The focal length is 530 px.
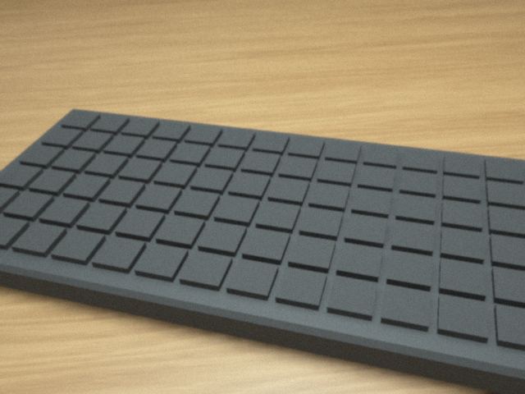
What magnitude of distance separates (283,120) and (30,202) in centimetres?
15.5

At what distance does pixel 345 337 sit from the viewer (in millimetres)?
183

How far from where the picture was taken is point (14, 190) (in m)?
0.253

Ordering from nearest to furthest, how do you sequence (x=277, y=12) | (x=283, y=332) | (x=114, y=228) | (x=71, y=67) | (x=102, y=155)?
(x=283, y=332) → (x=114, y=228) → (x=102, y=155) → (x=71, y=67) → (x=277, y=12)

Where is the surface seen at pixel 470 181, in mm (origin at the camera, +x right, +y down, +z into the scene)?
(95, -7, 244)

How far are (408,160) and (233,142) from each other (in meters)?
0.090

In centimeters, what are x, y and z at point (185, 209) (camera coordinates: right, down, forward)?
(-3.4, 0.6, 23.6)

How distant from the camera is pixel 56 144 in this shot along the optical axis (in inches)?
11.24

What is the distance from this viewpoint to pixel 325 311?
0.191 m

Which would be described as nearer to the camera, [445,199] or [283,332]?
[283,332]

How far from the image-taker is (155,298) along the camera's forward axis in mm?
200

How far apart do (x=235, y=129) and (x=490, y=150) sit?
0.467 feet

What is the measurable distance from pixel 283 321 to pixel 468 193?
10.8 centimetres

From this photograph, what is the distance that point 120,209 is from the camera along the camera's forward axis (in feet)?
0.780

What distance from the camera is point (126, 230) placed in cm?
22.6

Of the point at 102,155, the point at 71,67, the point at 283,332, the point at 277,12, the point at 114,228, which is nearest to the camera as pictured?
the point at 283,332

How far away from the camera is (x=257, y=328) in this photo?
192 mm

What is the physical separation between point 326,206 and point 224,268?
2.25 inches

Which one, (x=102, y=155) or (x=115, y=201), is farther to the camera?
(x=102, y=155)

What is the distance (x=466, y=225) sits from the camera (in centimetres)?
22.0

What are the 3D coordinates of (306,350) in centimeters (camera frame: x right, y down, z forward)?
(1.6, 5.5, 19.2)

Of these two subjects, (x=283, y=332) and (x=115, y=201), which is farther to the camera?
(x=115, y=201)

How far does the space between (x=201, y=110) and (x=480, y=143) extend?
17.1 cm
